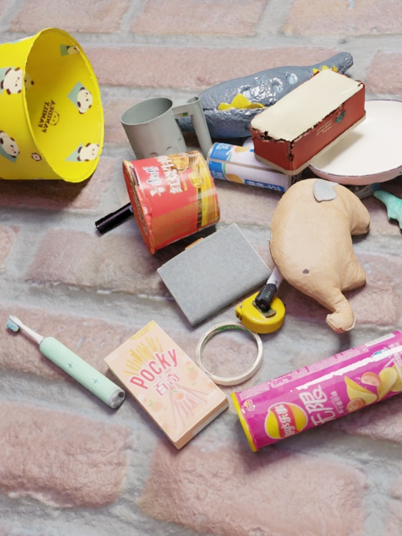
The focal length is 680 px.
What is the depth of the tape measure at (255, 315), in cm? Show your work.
Endpoints: (235, 312), (285, 312)
Actual size ≈ 6.5 cm
Size in pixels = 285 - 235 = 50 px
Depth = focal length · actual size / size in pixels = 680 · 6.5 / 50 = 88.4 cm
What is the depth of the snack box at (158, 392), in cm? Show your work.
Endpoints: (130, 337), (205, 426)
Actual size ≈ 14.7 cm
Size in pixels = √((205 - 130)² + (426 - 337)²) = 116 px
Depth = focal length · actual size / size in pixels = 680 · 14.7 / 116 = 86.2 cm
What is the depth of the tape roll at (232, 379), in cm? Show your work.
Endpoints: (195, 353), (263, 353)
Actual size ≈ 8.6 cm
Size in pixels = 263 - 195 = 68 px
Depth = focal length · actual size / size in pixels = 680 · 8.6 / 68 = 86.0 cm
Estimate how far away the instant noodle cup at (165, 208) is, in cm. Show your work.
Endpoints: (125, 160), (151, 254)
Actual size ≈ 13.8 cm
Size in pixels = √((151 - 125)² + (254 - 160)²) = 98 px
Depth = focal length · actual size / size in pixels = 680 · 13.8 / 98 = 95.8 cm
